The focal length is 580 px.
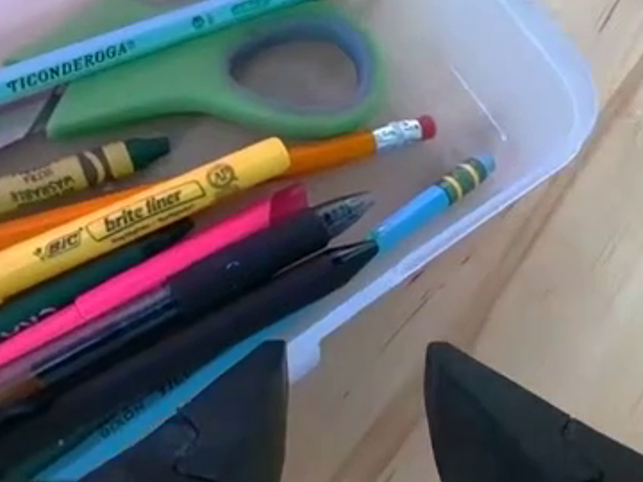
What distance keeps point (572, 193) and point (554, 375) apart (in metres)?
0.057

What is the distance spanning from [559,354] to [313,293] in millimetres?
82

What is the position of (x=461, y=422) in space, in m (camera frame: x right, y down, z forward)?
(0.021, 0.027, 0.084)

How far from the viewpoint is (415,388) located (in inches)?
6.17

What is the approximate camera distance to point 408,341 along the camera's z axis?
16.0cm

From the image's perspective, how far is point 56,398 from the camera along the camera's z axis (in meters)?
0.115

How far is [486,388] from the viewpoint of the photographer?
8.3cm

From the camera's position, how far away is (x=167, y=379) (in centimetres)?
12.2

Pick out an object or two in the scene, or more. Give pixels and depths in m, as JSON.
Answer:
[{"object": "yellow highlighter", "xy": [4, 286], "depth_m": 0.120}, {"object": "dark pen", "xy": [188, 334], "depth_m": 0.123}, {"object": "pink pen", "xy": [93, 306], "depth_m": 0.120}]

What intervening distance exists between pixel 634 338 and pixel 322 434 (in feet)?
0.328

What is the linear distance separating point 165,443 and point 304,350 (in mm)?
88

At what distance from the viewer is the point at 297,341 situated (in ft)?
0.487

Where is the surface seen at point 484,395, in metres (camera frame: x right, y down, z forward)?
(0.023, 0.022, 0.081)

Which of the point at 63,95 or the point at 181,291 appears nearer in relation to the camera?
the point at 181,291

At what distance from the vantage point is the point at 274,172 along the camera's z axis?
0.464ft

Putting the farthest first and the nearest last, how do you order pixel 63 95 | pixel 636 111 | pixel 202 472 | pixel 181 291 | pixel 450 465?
1. pixel 636 111
2. pixel 63 95
3. pixel 181 291
4. pixel 450 465
5. pixel 202 472

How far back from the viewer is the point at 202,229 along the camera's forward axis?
0.145m

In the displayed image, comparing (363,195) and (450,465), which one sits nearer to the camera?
(450,465)
